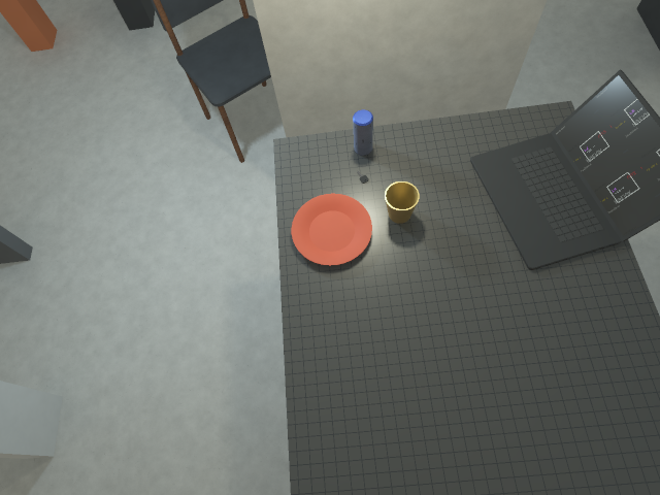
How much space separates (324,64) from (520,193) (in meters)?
0.787

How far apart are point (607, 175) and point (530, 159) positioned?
0.184m

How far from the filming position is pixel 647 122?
1.114 meters

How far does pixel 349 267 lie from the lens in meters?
1.205

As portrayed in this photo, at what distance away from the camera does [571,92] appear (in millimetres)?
2567

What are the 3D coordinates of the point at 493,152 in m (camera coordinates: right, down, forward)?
(0.442, -0.258, 1.308)

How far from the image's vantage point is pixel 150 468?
1.906 m

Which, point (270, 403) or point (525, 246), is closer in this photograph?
point (525, 246)

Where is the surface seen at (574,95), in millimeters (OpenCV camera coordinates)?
(1287, -800, 2556)

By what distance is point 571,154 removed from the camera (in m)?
1.271

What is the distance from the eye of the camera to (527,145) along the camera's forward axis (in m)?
1.308

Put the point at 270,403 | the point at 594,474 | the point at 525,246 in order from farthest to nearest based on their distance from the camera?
the point at 270,403, the point at 525,246, the point at 594,474

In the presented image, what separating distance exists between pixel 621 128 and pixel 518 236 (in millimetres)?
346

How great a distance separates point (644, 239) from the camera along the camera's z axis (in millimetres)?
2183

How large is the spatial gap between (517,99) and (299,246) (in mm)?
1897

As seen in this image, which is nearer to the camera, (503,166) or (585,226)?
(585,226)

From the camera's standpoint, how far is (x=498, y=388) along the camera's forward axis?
1057 mm

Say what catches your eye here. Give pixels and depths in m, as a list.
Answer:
- can (363, 132): 1.255 m
- plate (331, 229): 1.251 m
- laptop (591, 177): 1.229 m
- cup (401, 200): 1.255 m
